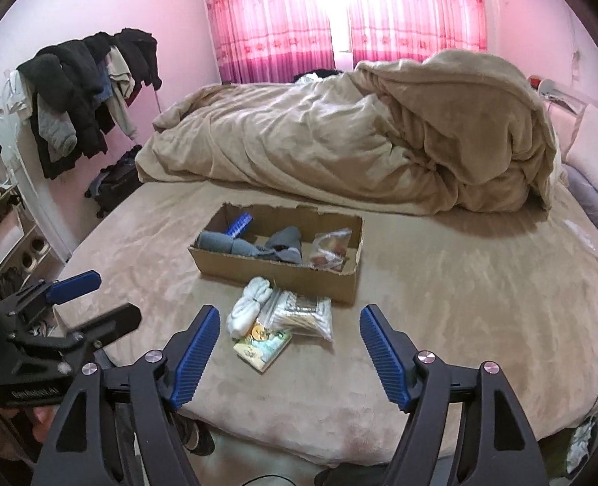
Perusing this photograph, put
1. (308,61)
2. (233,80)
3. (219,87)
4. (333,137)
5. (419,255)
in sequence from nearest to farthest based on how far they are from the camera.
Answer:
(419,255), (333,137), (219,87), (308,61), (233,80)

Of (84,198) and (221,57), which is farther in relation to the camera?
(221,57)

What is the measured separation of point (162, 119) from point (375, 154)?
2.306 feet

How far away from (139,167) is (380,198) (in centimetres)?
81.2

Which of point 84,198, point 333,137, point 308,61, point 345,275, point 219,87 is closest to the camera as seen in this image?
point 345,275

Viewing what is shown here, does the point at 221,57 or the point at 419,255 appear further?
the point at 221,57

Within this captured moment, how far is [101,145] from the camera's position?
37.48 inches

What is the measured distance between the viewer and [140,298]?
36.7 cm

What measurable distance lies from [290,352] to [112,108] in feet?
5.96

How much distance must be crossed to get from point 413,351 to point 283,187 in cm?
50.2

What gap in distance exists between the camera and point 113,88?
3.292 feet

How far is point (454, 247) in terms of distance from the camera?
0.40 metres

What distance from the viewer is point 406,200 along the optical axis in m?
0.49

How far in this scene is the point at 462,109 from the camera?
0.961 ft

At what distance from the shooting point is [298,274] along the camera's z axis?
315 mm

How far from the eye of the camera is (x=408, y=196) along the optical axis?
1.573 ft

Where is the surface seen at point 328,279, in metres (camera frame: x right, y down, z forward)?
(0.038, 0.046, 0.307)

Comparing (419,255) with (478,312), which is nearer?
(478,312)

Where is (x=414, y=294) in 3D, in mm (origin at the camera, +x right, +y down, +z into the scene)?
(178, 79, 340)

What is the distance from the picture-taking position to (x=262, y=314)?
285 millimetres

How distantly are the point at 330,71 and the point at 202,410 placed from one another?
58.34 inches

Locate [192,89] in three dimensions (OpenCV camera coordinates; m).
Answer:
(-1.141, -1.671, 2.074)

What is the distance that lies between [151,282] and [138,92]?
1660 millimetres
